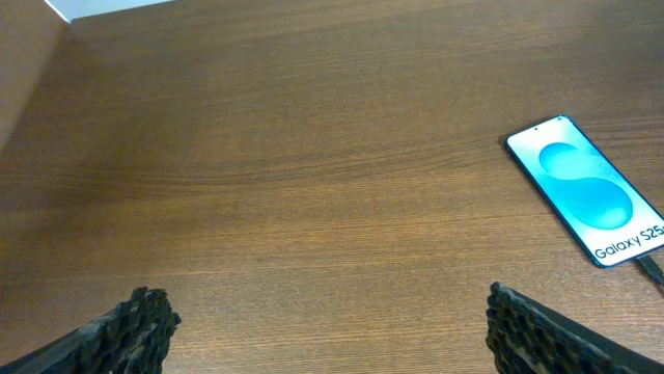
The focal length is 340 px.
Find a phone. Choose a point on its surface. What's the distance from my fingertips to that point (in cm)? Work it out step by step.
Where the fingertips would meet: pixel (329, 307), depth ≈ 9.5 cm
Phone: pixel (614, 222), depth ≈ 31.5 cm
Forward = object depth - fingertip depth = 31.5 - 9.5 = 22.0 cm
Right of the fingertips ≈ 26.7 cm
Down from the fingertips ≈ -0.1 cm
Straight-line distance = sqrt(forward^2 + right^2 + down^2) = sqrt(22.0^2 + 26.7^2 + (-0.1)^2) = 34.6 cm
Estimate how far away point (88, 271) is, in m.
0.40
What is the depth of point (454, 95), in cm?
42.2
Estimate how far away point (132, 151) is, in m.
0.47
